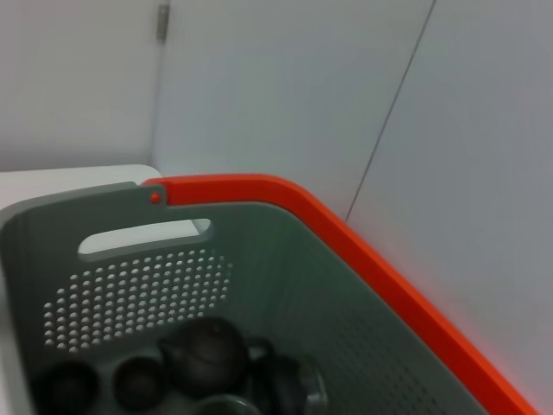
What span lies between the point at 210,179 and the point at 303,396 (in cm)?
21.2

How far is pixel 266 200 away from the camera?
0.469 metres

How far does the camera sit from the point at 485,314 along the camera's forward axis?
0.349 metres

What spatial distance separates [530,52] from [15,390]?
1.132 feet

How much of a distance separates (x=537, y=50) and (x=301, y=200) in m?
0.218

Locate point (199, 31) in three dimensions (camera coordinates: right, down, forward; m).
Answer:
(-0.100, -0.217, 0.639)

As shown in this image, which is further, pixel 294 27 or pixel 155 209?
pixel 294 27

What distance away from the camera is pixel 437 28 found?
36.5 centimetres

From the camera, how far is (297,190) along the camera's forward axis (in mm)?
462

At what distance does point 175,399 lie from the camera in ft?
1.549

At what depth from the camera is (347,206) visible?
0.461m

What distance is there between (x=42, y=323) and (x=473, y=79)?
0.367 m

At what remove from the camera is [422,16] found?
14.83 inches

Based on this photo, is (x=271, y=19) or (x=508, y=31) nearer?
(x=508, y=31)

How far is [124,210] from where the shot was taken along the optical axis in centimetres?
39.8

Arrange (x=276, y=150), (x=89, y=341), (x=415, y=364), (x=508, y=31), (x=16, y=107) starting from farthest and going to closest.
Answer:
1. (x=16, y=107)
2. (x=276, y=150)
3. (x=89, y=341)
4. (x=415, y=364)
5. (x=508, y=31)

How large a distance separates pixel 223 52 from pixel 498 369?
0.448 meters

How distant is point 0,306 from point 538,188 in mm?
312

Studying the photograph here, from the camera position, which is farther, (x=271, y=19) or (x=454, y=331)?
(x=271, y=19)

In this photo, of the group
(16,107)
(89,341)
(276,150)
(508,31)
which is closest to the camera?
(508,31)

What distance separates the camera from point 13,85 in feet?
2.110

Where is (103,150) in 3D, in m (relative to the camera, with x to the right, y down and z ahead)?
(-0.254, -0.086, 0.749)

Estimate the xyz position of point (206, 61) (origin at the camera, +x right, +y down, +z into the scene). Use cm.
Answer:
(-9.3, -18.2, 64.5)
